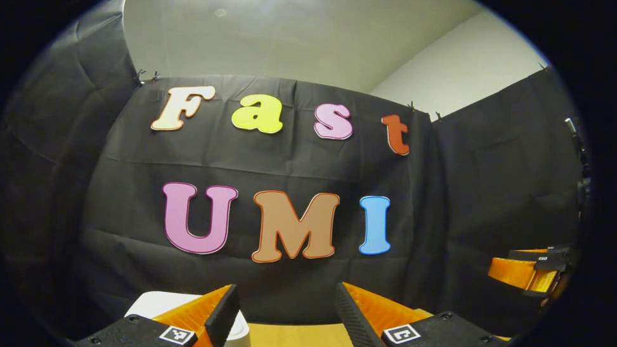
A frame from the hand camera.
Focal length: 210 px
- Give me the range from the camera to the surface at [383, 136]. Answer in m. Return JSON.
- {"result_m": 0.877}
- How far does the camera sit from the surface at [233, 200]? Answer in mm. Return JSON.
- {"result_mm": 656}
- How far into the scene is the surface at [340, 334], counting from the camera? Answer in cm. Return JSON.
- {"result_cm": 49.7}
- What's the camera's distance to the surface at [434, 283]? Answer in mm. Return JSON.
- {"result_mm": 609}
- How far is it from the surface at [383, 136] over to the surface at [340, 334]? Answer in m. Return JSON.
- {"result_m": 0.964}
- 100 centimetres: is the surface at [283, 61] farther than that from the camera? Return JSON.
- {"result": true}
